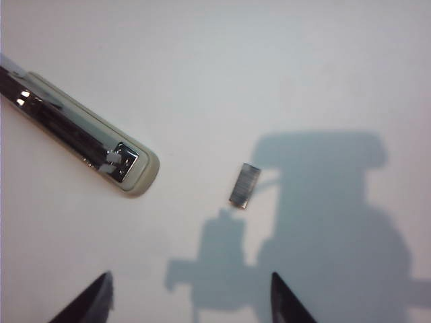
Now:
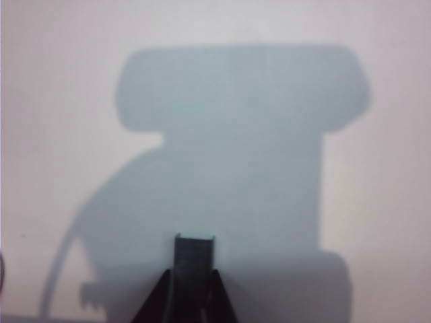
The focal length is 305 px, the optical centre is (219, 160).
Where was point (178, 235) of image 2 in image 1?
[243, 167]
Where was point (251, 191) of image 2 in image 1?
[279, 152]
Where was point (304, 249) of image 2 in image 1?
[298, 181]
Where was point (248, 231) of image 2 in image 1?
[275, 170]
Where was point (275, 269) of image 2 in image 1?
[284, 188]
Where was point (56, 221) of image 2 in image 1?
[192, 154]
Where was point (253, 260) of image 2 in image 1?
[275, 182]
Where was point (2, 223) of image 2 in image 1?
[168, 152]
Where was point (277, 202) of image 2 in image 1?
[289, 158]
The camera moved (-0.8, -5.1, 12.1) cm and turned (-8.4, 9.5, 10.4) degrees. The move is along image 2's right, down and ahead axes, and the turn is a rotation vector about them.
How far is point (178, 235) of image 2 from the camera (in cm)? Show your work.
Match in image 1: (243, 167)
Lens distortion: small
Without the rotation = (243, 167) rotated by (8.4, -9.5, -10.4) degrees = (189, 122)
Parallax in y = 122 - 235 = -113 px
Pixels from centre = 122 - 160 = -38 px
Depth = (focal length × move down - pixels from centre × move ahead) / parallax = (305 × (-5.1) - (-38) × 12.1) / (-113) = (-1555.5 - (-459.8)) / (-113) = -1095.7 / (-113) = 9.7 cm
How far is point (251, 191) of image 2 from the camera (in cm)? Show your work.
Match in image 1: (279, 152)
Lens distortion: small
Without the rotation = (279, 152) rotated by (8.4, -9.5, -10.4) degrees = (222, 101)
Parallax in y = 101 - 191 = -90 px
Pixels from centre = 101 - 160 = -59 px
Depth = (focal length × move down - pixels from centre × move ahead) / parallax = (305 × (-5.1) - (-59) × 12.1) / (-90) = (-1555.5 - (-713.9)) / (-90) = -841.6 / (-90) = 9.4 cm
